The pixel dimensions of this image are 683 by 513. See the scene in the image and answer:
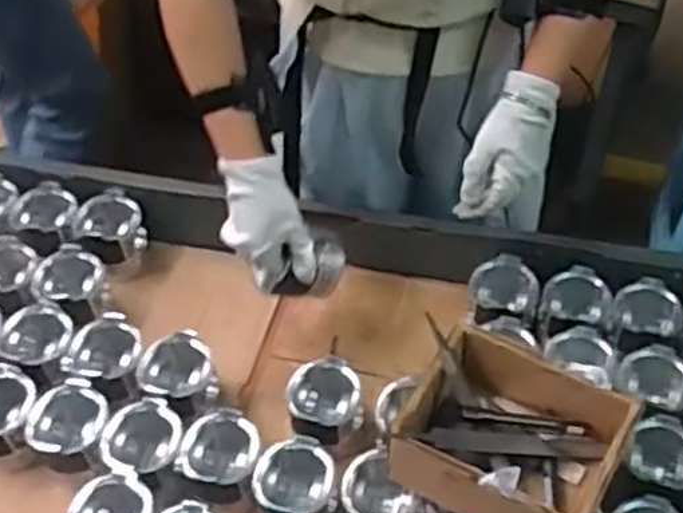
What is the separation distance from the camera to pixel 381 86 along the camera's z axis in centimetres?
98.8

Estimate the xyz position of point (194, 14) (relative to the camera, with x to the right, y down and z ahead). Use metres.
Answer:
(-0.140, -0.234, 0.876)

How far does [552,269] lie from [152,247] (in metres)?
0.52

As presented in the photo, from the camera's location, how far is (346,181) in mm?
1090

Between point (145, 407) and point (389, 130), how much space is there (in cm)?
41.7

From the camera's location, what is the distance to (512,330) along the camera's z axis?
0.96m

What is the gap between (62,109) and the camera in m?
1.49

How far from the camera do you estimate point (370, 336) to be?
1090mm

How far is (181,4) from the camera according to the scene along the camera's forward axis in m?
0.87

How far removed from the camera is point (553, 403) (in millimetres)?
877

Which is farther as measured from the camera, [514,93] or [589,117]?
[589,117]

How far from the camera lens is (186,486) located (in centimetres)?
92.6

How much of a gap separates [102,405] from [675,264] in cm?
66.2

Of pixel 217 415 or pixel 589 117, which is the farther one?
pixel 589 117

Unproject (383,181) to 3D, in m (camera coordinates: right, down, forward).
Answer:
(0.053, -0.092, 1.087)

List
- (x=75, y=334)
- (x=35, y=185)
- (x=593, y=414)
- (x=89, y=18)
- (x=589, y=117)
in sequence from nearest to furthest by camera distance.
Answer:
(x=593, y=414)
(x=75, y=334)
(x=35, y=185)
(x=589, y=117)
(x=89, y=18)

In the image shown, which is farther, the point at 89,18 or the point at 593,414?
the point at 89,18

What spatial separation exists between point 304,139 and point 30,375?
41.1 cm

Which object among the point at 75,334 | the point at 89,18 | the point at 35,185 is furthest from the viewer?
the point at 89,18

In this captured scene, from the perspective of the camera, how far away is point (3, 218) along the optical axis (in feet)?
3.73

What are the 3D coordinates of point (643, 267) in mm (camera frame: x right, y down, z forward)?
(357, 12, 1008)

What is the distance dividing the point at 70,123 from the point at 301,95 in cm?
61.3

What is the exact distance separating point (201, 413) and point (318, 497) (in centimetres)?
17.3
